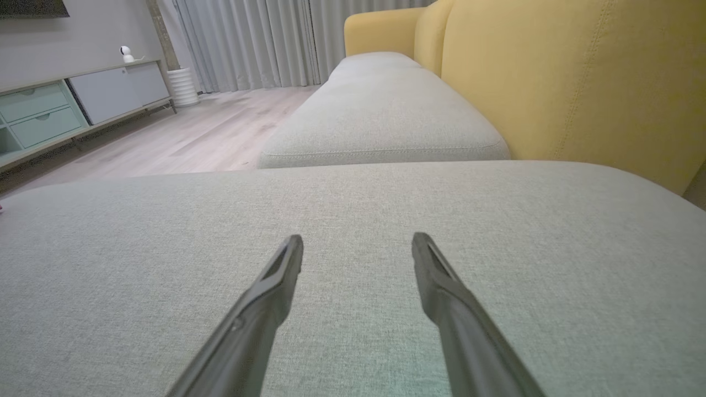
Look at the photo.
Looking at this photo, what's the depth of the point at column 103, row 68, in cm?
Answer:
188.4 cm
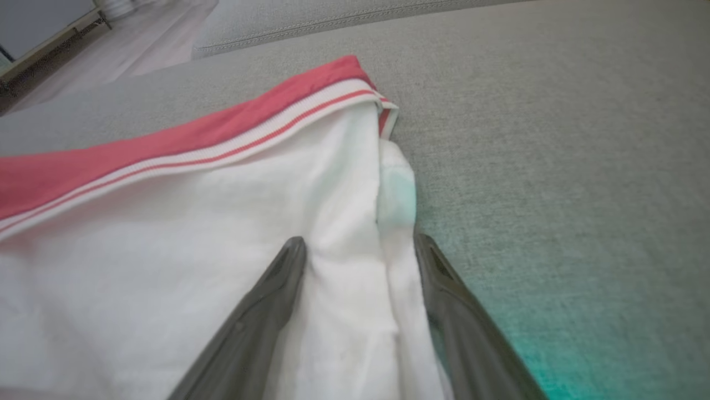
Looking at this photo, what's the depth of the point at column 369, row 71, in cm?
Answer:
17.0 cm
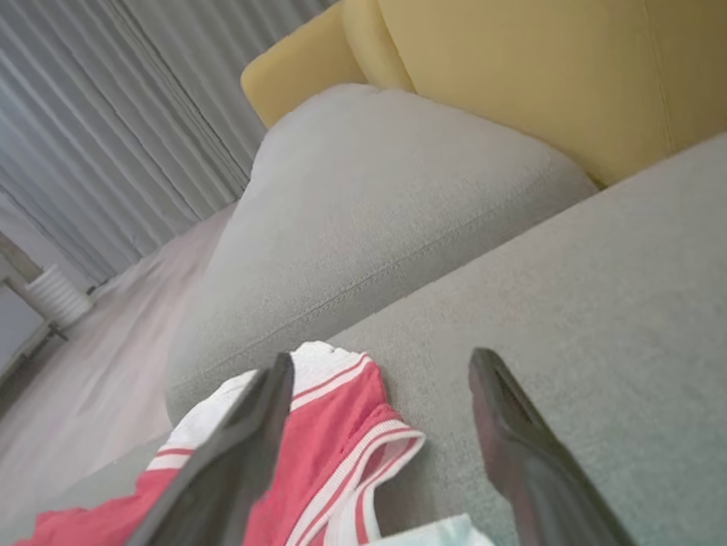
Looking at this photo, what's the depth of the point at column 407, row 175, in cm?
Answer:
57.1 cm
